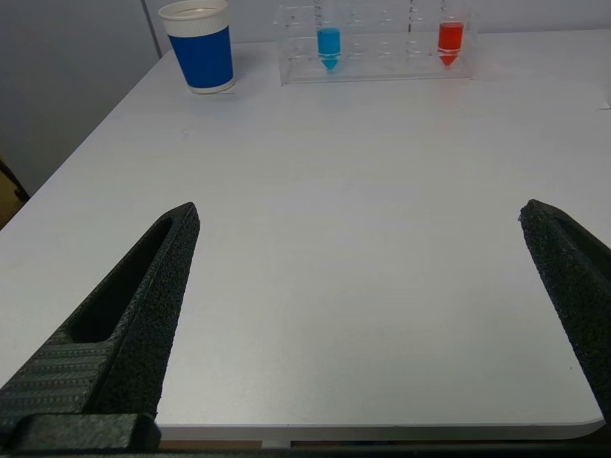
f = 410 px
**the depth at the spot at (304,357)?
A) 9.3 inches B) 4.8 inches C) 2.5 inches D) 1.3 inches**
A) 9.3 inches

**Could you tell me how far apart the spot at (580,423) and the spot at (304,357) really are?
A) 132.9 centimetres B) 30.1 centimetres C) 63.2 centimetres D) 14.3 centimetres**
D) 14.3 centimetres

